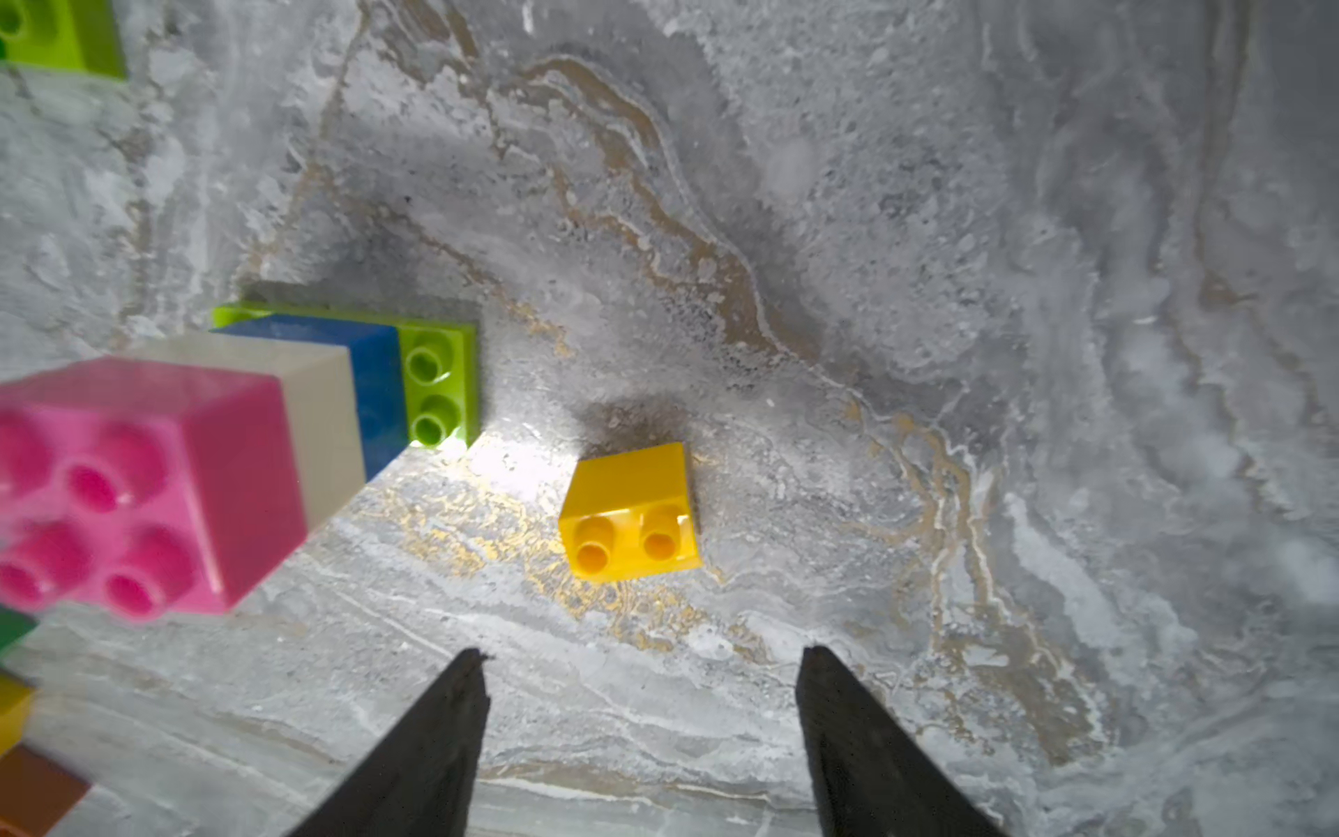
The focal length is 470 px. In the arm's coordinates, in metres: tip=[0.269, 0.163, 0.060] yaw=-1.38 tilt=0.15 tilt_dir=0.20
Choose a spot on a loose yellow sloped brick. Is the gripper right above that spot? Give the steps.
Loose yellow sloped brick: at (630, 511)
Where the gripper would land: (652, 528)
Error right in the image ≈ -0.006 m
Error up in the image ≈ 0.023 m
Image right, in the arm's axes = (cos(yaw), sin(yaw)) = (cos(-1.38), sin(-1.38)) = (0.190, -0.982)
Image up, in the arm's axes = (-sin(yaw), cos(yaw)) = (0.982, 0.190)
Move = error right × image right + error up × image up = -0.006 × (0.190, -0.982) + 0.023 × (0.982, 0.190) = (0.021, 0.010) m
New position = tip + move = (0.269, 0.163) + (0.021, 0.010) = (0.290, 0.173) m
Distance to move = √(0.021² + 0.010²) = 0.023 m
Lined up (within 0.02 m)? 0.023 ≥ 0.02, so no
